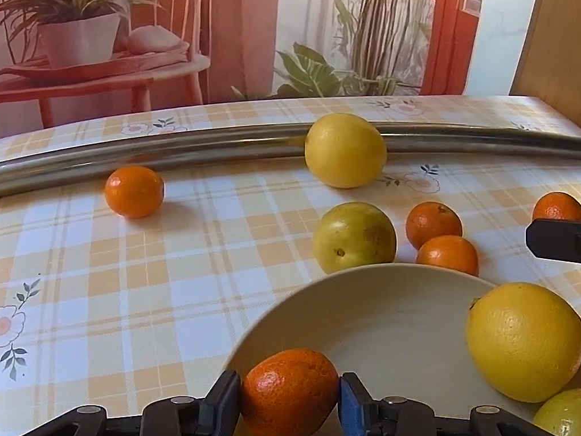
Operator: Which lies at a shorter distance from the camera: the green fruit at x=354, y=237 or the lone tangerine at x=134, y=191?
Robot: the green fruit
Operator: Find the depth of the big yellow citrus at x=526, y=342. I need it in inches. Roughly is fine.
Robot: about 6 inches
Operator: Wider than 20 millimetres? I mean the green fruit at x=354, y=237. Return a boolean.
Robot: true
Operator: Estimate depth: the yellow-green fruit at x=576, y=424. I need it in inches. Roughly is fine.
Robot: about 6 inches
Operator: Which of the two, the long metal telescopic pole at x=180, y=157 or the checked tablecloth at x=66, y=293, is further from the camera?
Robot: the long metal telescopic pole
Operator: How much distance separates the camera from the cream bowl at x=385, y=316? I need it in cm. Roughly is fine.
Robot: about 22 centimetres
